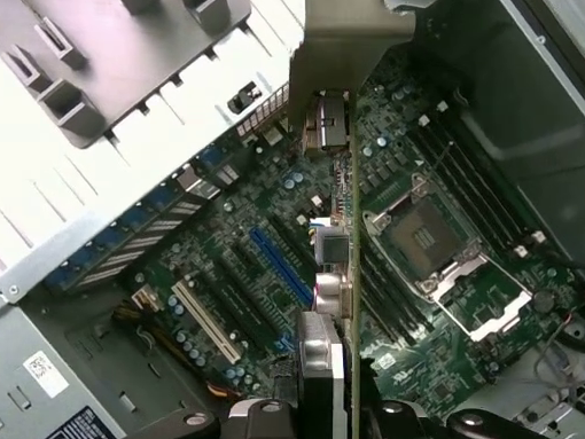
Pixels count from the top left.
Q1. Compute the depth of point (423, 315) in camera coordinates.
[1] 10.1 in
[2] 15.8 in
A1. [2]

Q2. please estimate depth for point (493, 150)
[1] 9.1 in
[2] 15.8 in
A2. [2]

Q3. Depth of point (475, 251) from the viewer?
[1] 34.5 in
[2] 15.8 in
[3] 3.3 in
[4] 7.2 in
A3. [2]

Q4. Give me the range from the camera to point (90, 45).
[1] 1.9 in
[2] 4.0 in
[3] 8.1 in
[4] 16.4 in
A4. [4]

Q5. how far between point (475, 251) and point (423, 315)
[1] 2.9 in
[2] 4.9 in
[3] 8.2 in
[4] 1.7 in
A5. [1]

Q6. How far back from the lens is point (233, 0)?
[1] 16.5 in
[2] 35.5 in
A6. [1]

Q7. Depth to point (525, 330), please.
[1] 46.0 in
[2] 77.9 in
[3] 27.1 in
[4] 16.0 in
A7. [4]

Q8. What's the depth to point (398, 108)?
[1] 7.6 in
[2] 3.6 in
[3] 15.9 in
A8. [3]

